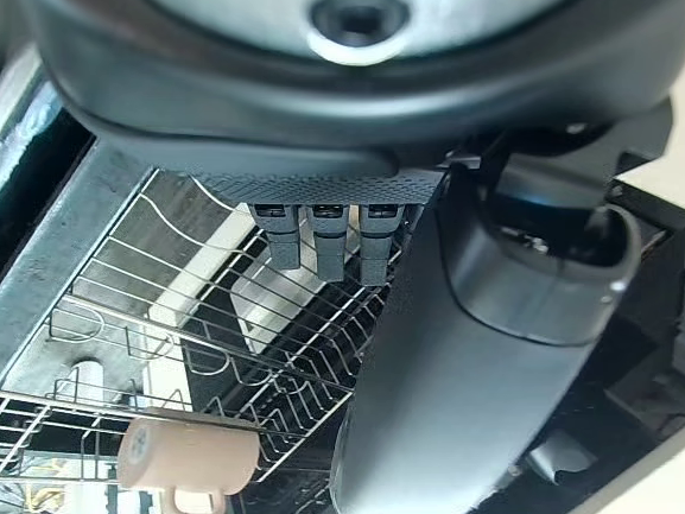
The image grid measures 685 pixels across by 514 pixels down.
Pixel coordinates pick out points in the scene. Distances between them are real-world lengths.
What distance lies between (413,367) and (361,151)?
0.040 meters

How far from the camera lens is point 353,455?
3.26 inches

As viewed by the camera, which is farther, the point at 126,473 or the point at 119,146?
the point at 126,473

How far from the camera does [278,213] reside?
0.127 metres

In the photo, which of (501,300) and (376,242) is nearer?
(501,300)

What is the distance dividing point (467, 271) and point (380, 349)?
1.07 inches

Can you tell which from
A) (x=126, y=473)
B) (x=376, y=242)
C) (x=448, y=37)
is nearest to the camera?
(x=448, y=37)

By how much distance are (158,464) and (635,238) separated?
388 mm

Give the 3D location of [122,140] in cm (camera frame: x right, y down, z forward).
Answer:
(-3.6, -1.9, 6.1)

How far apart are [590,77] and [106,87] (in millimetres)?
69

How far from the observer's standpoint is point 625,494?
206 mm

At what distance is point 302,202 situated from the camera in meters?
0.100

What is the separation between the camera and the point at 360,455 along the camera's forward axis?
0.080 metres

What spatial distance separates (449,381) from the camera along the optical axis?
63 mm

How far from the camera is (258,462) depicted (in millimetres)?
427

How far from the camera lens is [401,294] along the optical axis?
2.66 inches

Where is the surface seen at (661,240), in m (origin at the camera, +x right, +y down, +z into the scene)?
(0.244, -0.013, 0.268)

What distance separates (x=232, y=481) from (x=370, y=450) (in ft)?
1.193

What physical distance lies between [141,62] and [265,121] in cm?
1.7

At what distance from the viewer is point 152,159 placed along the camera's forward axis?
0.066 meters

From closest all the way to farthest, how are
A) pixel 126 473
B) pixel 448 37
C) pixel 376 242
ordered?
pixel 448 37
pixel 376 242
pixel 126 473

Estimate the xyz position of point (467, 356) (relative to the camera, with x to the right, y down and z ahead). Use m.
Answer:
(0.021, 0.017, 0.060)

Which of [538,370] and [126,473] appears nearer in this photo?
[538,370]
